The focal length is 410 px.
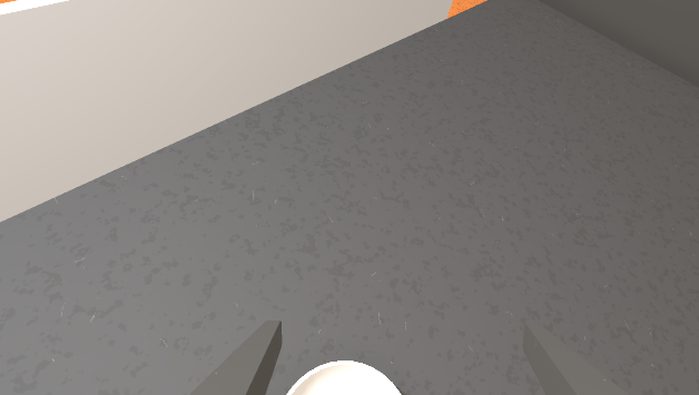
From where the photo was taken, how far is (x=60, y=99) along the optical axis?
526 mm

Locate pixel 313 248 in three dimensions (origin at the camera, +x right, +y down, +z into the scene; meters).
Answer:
(-0.036, 0.053, 0.430)

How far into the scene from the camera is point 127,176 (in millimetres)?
453

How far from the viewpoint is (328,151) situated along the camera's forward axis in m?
0.52

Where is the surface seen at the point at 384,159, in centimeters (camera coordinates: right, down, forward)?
(4.7, -5.0, 52.3)

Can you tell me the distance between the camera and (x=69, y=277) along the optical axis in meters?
0.38

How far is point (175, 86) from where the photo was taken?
631 mm

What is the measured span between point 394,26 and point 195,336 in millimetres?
829

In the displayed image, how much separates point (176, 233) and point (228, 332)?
118mm

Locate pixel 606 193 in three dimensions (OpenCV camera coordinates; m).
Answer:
(0.359, -0.007, 0.545)

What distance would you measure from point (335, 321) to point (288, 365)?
0.185 ft

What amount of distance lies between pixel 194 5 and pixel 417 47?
0.36 metres

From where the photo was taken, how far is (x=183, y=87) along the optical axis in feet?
2.11

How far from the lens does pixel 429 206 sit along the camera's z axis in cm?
48.6

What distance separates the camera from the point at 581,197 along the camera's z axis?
532 mm

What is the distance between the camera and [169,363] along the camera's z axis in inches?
13.71
